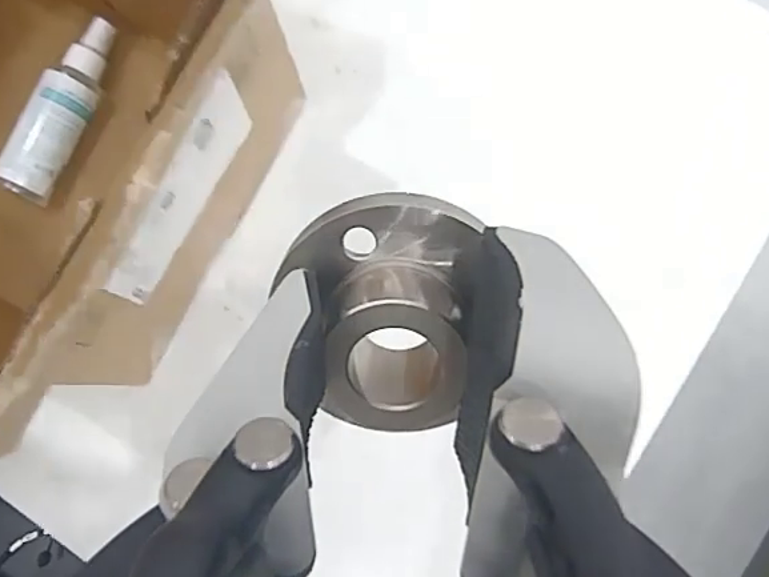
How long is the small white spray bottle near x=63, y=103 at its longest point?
About 5.5 inches

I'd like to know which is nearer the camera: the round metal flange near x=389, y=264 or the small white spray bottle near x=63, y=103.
The round metal flange

